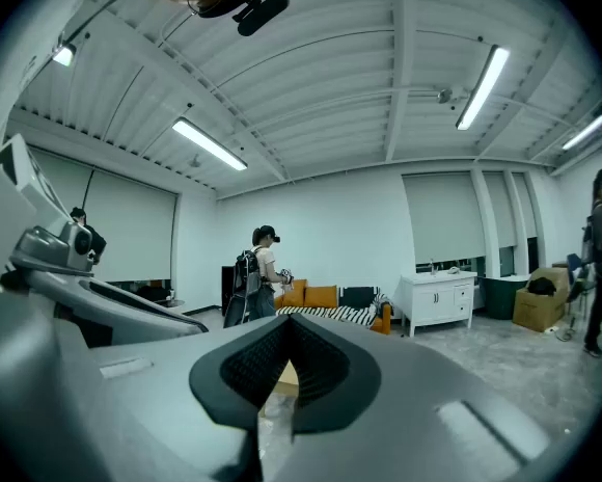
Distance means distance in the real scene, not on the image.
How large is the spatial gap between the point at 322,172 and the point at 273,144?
0.99 metres

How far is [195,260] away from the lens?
119.27 inches

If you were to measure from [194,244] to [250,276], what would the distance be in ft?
8.42

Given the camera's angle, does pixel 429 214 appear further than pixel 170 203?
No

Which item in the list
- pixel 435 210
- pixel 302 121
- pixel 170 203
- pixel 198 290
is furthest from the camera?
pixel 198 290

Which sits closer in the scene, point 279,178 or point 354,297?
point 354,297

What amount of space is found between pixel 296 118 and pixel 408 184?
2.17m

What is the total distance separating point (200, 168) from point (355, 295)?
11.836ft

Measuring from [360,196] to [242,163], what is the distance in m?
1.98

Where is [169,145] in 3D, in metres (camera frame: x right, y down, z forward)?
(-2.036, -1.487, 1.761)

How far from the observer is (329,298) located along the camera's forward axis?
2.36 metres

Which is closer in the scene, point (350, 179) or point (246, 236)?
point (350, 179)

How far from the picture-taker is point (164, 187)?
7.865ft

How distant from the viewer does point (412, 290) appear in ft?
5.84

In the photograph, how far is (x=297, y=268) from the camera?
2803 mm

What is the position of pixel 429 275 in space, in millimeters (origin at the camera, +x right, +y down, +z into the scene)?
(1838, 502, 1895)

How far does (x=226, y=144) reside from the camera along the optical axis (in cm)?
200.9

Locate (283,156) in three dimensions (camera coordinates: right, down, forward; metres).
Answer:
(-0.285, -1.455, 2.491)

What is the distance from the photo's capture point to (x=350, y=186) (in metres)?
2.67

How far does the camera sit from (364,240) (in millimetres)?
2494

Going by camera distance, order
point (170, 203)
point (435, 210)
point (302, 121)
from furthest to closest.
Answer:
point (170, 203) > point (435, 210) > point (302, 121)

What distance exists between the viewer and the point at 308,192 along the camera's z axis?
9.570ft

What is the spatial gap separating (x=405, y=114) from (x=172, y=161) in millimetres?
3749
